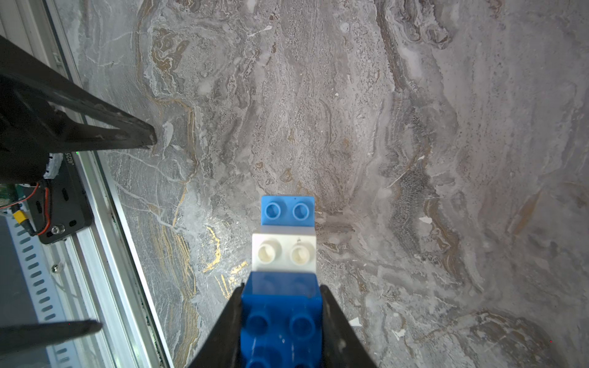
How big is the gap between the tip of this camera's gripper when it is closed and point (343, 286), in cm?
16.1

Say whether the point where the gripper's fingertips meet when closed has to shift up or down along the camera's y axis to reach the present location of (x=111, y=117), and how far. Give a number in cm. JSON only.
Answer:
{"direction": "up", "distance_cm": 8.5}

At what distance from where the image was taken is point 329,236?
231 millimetres

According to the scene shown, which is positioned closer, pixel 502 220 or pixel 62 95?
pixel 62 95

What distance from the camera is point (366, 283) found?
0.743 ft

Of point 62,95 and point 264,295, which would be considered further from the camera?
point 62,95

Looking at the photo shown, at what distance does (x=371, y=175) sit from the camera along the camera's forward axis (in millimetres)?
226

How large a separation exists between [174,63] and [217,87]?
0.062 meters

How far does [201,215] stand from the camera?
0.246 metres

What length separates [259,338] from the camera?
77 millimetres

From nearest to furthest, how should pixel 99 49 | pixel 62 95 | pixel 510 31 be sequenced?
pixel 62 95 < pixel 510 31 < pixel 99 49

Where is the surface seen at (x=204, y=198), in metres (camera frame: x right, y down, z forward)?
(-0.093, 0.019, 0.246)

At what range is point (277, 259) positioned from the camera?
9.5 centimetres

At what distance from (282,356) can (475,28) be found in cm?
32.5

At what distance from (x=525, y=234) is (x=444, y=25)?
21.9 centimetres

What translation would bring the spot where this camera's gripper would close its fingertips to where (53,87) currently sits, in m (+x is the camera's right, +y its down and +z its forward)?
(-0.116, -0.095, 0.008)

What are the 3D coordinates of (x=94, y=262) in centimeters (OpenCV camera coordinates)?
(-23.9, 9.6, 26.1)

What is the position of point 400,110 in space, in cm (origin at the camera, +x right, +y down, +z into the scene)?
(12.8, -7.2, 22.3)

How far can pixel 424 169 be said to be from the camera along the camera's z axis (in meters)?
0.221

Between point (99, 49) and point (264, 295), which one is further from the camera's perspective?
point (99, 49)

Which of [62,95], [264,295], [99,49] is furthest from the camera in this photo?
[99,49]

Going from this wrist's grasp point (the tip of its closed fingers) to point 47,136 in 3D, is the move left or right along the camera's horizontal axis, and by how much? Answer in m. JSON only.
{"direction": "left", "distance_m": 0.147}

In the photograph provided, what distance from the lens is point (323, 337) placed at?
0.253ft

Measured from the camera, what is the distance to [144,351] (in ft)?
0.842

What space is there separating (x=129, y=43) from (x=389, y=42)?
30.9 centimetres

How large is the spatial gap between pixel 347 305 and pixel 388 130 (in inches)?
7.30

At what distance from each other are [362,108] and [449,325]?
23.5cm
